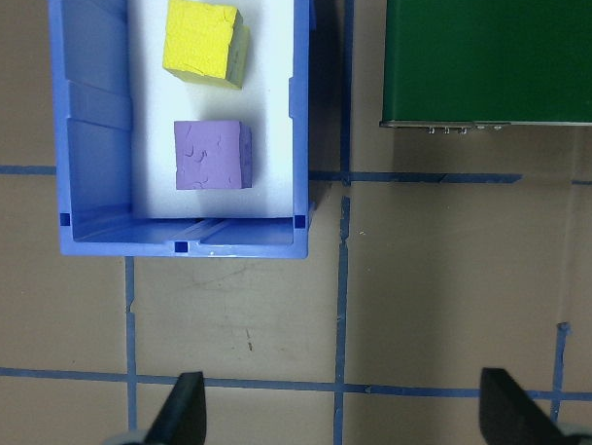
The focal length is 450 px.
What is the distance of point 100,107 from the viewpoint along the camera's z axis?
15.80 inches

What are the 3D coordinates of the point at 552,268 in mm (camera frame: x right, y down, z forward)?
(272, 48, 471)

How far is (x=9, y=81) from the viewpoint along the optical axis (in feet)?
1.637

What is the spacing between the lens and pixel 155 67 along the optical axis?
0.450 metres

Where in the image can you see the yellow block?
(203,41)

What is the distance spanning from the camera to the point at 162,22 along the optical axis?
0.445m

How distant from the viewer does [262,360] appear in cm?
51.3

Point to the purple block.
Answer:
(213,155)

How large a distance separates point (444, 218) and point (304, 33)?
0.247 metres

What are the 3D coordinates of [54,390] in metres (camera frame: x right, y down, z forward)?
(-0.287, 0.200, 0.541)

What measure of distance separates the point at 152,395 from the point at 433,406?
323mm

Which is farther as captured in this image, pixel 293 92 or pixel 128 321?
pixel 128 321

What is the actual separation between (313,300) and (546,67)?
317 mm

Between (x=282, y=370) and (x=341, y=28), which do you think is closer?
(x=341, y=28)

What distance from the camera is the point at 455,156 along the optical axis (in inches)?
18.34

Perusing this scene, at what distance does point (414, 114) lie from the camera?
397 mm

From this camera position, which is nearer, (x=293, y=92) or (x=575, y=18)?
(x=293, y=92)

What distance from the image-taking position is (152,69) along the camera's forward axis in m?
0.450

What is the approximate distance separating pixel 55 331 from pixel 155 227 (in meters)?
0.205
